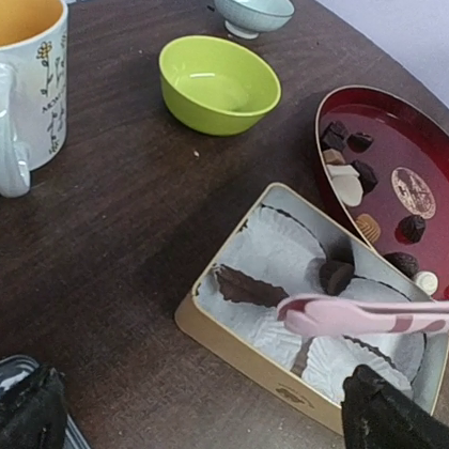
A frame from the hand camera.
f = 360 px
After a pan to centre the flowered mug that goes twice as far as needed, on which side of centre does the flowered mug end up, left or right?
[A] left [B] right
B
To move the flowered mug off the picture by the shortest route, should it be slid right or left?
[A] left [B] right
A
